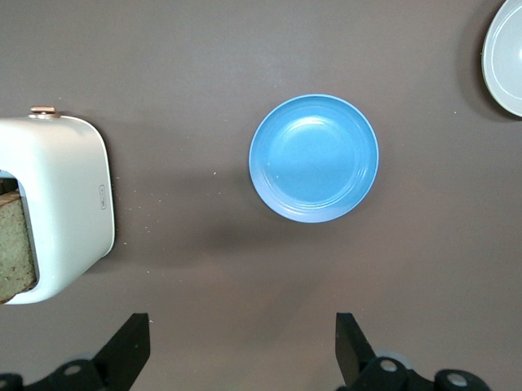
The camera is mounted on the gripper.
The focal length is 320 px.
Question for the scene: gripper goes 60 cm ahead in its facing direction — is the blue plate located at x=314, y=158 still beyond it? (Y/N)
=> N
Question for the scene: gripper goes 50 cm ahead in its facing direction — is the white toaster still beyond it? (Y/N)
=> N
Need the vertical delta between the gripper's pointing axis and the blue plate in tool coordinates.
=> Aligning the fingers with the blue plate, as seen in the wrist camera, takes a vertical move of 9.6 cm up.
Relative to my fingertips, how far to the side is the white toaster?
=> The side offset from the fingertips to the white toaster works out to 23.3 cm to the left.
